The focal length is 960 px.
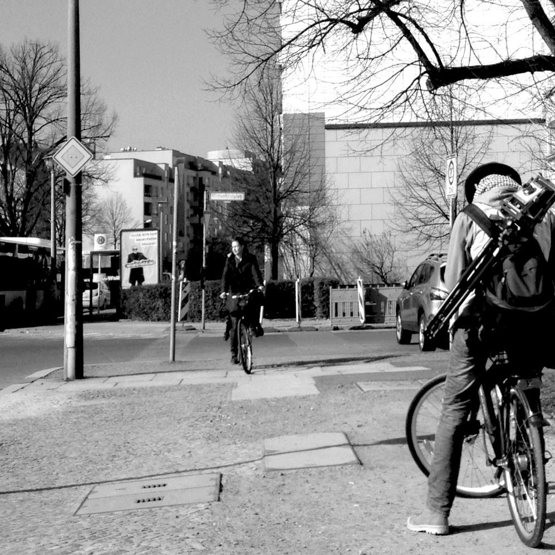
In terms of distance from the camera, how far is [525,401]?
14.4ft

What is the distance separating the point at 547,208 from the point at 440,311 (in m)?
0.71

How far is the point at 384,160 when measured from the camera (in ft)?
124

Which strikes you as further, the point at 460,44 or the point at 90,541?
the point at 460,44

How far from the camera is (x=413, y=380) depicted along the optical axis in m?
11.0

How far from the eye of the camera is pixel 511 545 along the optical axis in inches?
174

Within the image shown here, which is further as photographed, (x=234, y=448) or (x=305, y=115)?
(x=305, y=115)

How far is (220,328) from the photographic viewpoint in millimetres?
26714

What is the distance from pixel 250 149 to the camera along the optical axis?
1459 inches

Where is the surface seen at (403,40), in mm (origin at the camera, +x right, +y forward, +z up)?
(1734, 13236, 3270)

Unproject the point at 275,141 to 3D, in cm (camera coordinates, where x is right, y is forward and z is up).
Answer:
(-7, 3685, 523)

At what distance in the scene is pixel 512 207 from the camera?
4.43 metres

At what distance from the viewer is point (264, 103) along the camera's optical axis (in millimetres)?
35863

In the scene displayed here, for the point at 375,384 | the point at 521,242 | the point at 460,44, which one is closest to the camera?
the point at 521,242

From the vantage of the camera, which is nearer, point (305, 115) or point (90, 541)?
point (90, 541)

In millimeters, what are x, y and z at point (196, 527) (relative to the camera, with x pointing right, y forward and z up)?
(-435, 5129, -1338)

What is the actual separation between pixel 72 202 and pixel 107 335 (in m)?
11.5

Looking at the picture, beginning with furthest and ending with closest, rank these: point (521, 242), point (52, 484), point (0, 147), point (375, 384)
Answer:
point (0, 147) > point (375, 384) > point (52, 484) > point (521, 242)

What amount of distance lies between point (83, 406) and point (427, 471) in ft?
18.4

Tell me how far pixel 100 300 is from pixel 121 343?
22754 mm

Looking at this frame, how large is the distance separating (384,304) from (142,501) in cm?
2085

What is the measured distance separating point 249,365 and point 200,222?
14.7 metres

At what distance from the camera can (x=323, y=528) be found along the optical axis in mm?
4965
